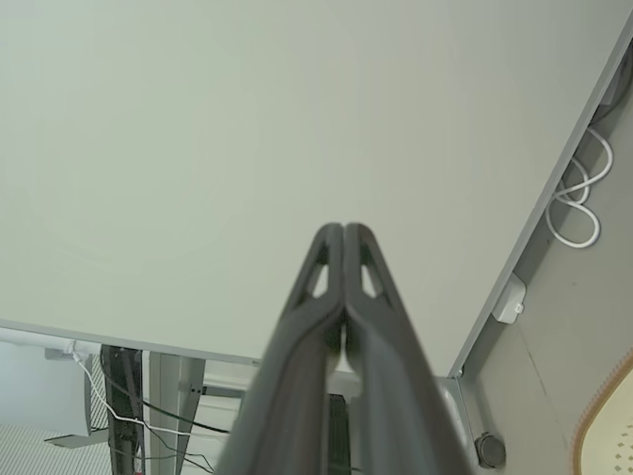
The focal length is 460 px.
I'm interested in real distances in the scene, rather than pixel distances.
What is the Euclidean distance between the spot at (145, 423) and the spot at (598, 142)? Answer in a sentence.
Measured in 3D, the distance from the spot at (145, 423) to the spot at (598, 142) is 127.3 cm.
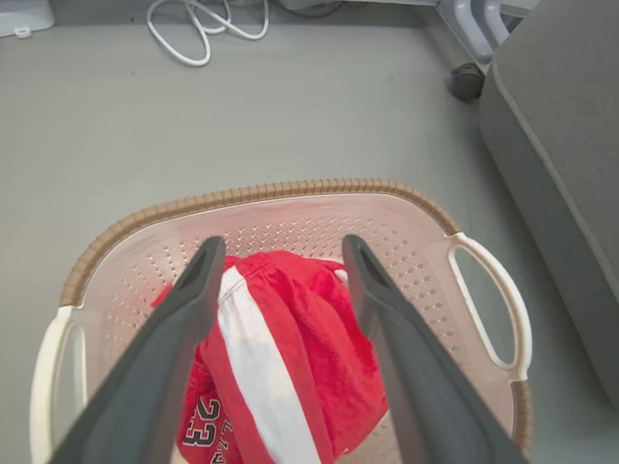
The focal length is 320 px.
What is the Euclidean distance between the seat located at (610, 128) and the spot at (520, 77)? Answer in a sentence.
Measured in 3D, the distance from the seat located at (610, 128) to the spot at (520, 77) is 12.8 cm.
